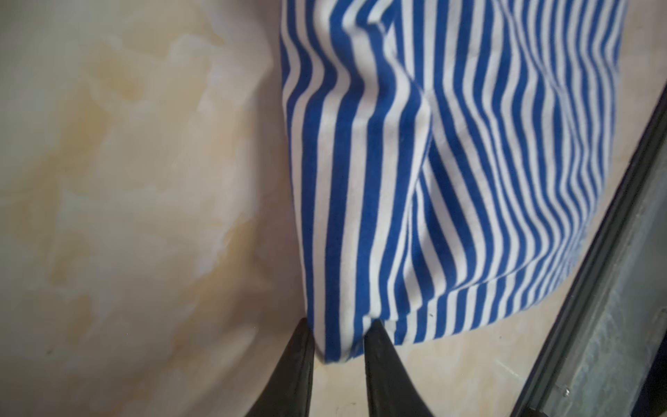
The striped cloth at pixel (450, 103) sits 10 centimeters from the gripper's fingertips.
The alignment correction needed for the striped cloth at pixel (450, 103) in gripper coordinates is 5 centimeters to the right and 8 centimeters up.
